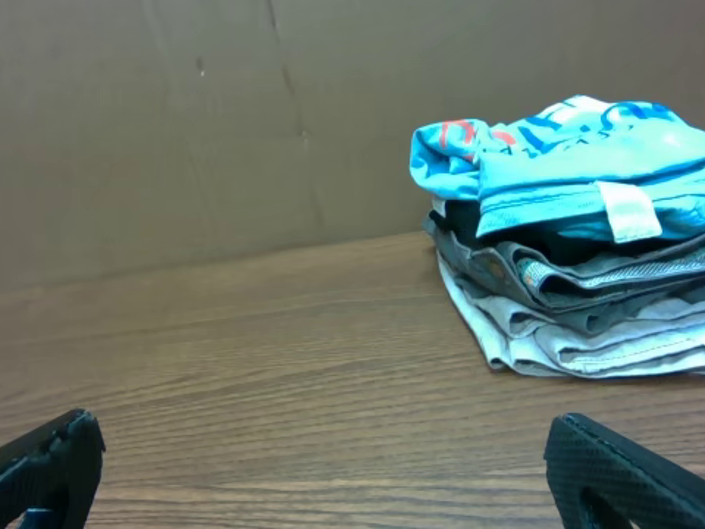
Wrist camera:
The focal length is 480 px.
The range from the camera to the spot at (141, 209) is twenty-five inches.
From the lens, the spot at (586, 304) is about thirteen inches away.
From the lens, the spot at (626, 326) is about fourteen inches away.
